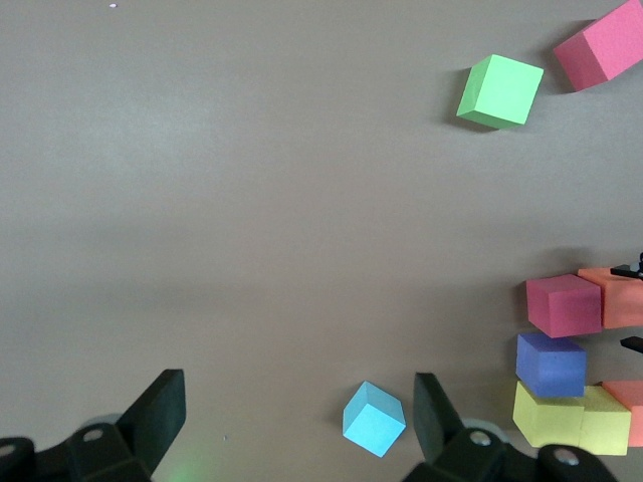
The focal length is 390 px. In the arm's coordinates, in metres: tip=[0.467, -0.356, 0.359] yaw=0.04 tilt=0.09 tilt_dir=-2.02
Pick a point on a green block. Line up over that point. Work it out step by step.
Green block: at (503, 84)
Going straight down, the gripper lands at: (328, 246)
Error right in the picture: about 0.198 m
Error up in the picture: about 0.188 m
Picture right, in the arm's axes = (cos(yaw), sin(yaw)) = (cos(0.04), sin(0.04)) = (0.999, 0.040)
Picture up, in the arm's axes = (-sin(yaw), cos(yaw)) = (-0.040, 0.999)
Move = error right * picture right + error up * picture up = 0.198 * (0.999, 0.040) + 0.188 * (-0.040, 0.999) = (0.190, 0.196) m
Target = tip + move = (0.467, -0.356) + (0.190, 0.196) = (0.657, -0.160) m
Distance to move = sqrt(0.190^2 + 0.196^2) = 0.273 m
Lined up already (within 0.02 m)? 0.273 >= 0.02, so no
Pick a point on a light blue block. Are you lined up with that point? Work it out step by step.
Light blue block: at (374, 416)
Going straight down, the gripper lands at: (328, 246)
Error right in the picture: about 0.058 m
Error up in the picture: about -0.218 m
Picture right, in the arm's axes = (cos(yaw), sin(yaw)) = (cos(0.04), sin(0.04)) = (0.999, 0.040)
Picture up, in the arm's axes = (-sin(yaw), cos(yaw)) = (-0.040, 0.999)
Move = error right * picture right + error up * picture up = 0.058 * (0.999, 0.040) + (-0.218) * (-0.040, 0.999) = (0.067, -0.215) m
Target = tip + move = (0.467, -0.356) + (0.067, -0.215) = (0.534, -0.571) m
Distance to move = sqrt(0.067^2 + (-0.215)^2) = 0.225 m
Lined up (within 0.02 m)? 0.225 >= 0.02, so no
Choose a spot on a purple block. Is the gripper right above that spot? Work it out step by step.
Purple block: at (550, 364)
Going straight down, the gripper lands at: (328, 246)
Error right in the picture: about 0.276 m
Error up in the picture: about -0.142 m
Picture right, in the arm's axes = (cos(yaw), sin(yaw)) = (cos(0.04), sin(0.04)) = (0.999, 0.040)
Picture up, in the arm's axes = (-sin(yaw), cos(yaw)) = (-0.040, 0.999)
Move = error right * picture right + error up * picture up = 0.276 * (0.999, 0.040) + (-0.142) * (-0.040, 0.999) = (0.281, -0.131) m
Target = tip + move = (0.467, -0.356) + (0.281, -0.131) = (0.748, -0.487) m
Distance to move = sqrt(0.281^2 + (-0.131)^2) = 0.310 m
Lined up (within 0.02 m)? 0.310 >= 0.02, so no
